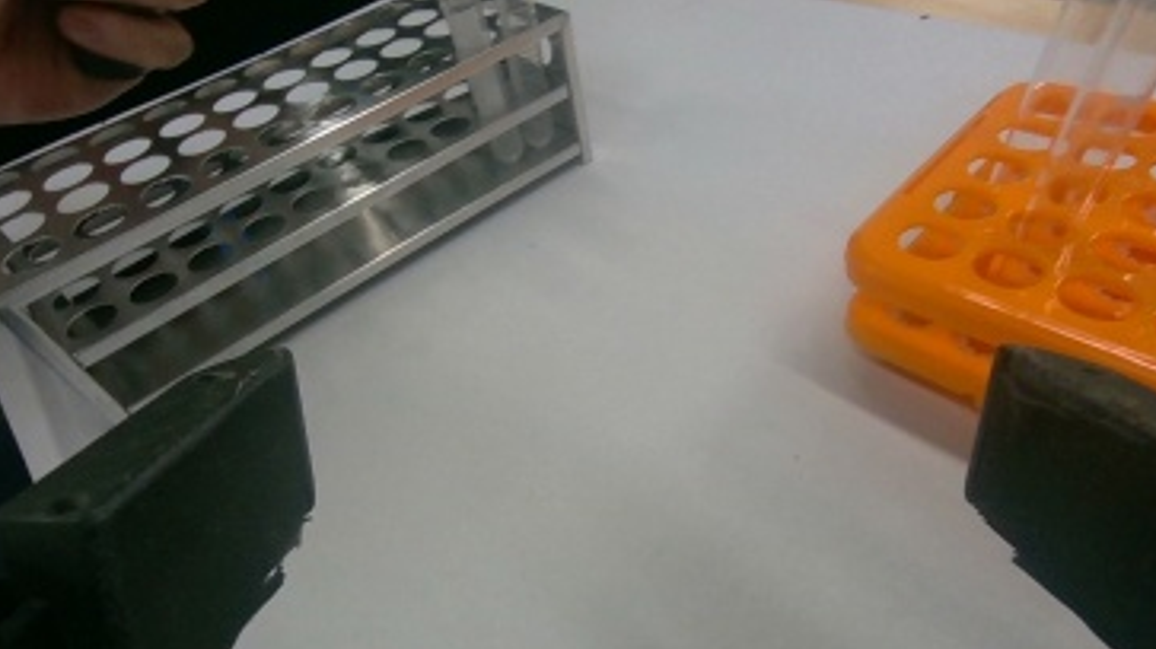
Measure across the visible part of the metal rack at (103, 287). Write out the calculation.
Real size: about 23.9 cm
Edges: (6, 317), (574, 67)
Size in the image = sqrt((574 - 6)^2 + (317 - 67)^2) = 621 px
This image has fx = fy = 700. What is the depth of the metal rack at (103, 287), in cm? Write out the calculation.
Depth = focal length * real size / size in the image = 700 * 23.9 / 621 = 26.9 cm
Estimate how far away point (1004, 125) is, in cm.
23.6
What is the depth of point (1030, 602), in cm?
17.6
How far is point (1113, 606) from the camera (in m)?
0.071
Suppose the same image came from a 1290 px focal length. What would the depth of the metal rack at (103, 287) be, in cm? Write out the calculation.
Depth = focal length * real size / size in the image = 1290 * 23.9 / 621 = 49.6 cm
